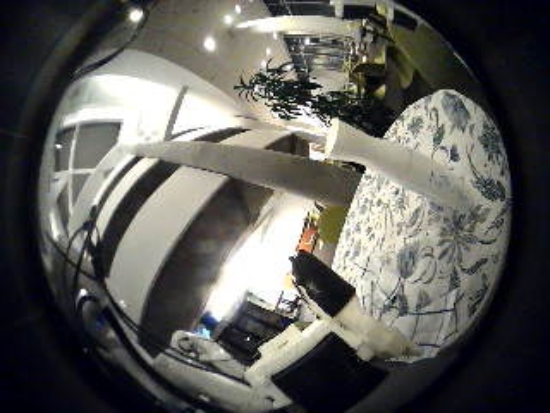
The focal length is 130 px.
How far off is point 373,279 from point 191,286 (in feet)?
8.851

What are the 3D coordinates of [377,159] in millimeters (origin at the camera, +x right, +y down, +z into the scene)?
(124, -52, 125)

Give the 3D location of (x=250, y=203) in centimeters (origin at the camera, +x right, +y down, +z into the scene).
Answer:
(-51.8, 2.0, 296.4)

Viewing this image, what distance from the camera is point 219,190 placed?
200.1cm

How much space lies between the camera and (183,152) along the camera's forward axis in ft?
7.886

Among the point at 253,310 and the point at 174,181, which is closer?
the point at 174,181

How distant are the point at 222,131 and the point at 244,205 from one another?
135.92 inches

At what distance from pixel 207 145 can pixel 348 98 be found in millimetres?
2389

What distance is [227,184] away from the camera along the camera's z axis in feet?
6.940

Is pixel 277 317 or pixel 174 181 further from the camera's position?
pixel 277 317

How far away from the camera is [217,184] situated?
2.047m

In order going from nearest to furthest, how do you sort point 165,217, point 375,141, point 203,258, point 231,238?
point 375,141 → point 165,217 → point 203,258 → point 231,238

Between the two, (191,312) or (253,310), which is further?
(253,310)

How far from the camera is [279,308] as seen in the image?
349.2cm

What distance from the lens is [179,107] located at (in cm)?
277.2

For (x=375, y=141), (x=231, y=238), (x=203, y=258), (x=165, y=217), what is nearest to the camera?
(x=375, y=141)

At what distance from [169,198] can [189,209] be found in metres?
0.558

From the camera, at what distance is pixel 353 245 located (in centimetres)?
54.1

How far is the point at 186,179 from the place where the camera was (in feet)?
7.059

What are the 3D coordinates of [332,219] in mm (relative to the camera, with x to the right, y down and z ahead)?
(686, 188, 1428)

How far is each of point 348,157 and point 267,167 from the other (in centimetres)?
183.3

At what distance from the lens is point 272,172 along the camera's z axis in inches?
74.01

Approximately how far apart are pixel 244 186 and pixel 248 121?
418.1 centimetres
